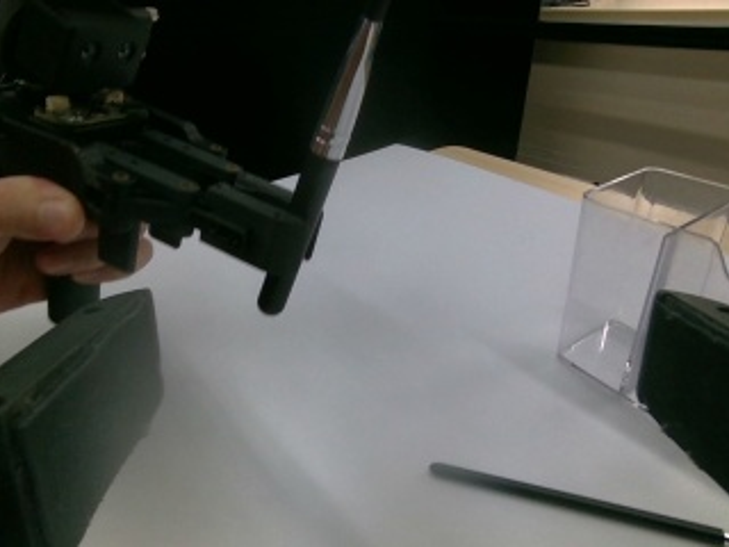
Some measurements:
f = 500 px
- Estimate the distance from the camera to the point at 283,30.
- Its depth is about 34.2 inches.
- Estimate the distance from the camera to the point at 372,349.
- Its depth is about 12.0 inches.
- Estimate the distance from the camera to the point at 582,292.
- Its depth is about 10.2 inches.
